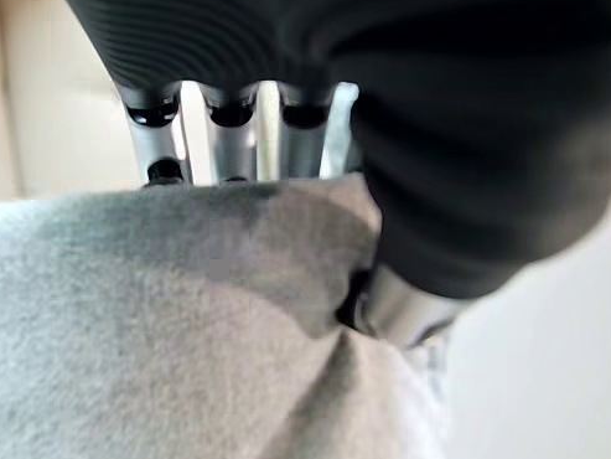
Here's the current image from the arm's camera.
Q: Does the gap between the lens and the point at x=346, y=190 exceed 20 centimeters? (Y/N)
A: N
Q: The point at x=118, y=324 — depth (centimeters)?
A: The depth is 9.0 centimeters.
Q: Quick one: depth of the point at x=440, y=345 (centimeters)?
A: The point at x=440, y=345 sits about 9.1 centimeters away.
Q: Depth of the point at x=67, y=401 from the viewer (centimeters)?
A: About 8.2 centimeters.
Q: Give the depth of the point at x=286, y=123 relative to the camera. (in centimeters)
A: I'd say 12.1 centimeters.
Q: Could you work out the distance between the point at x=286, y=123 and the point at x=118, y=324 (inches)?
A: It comes to 2.9 inches.
